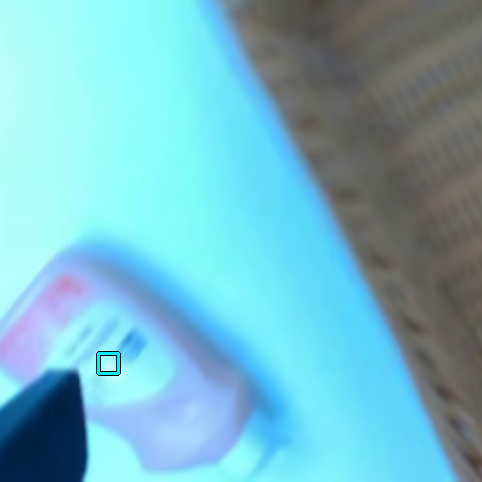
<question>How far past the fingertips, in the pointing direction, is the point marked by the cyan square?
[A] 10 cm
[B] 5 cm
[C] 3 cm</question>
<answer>[A]</answer>
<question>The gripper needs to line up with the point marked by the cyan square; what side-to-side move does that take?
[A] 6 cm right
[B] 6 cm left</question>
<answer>[B]</answer>
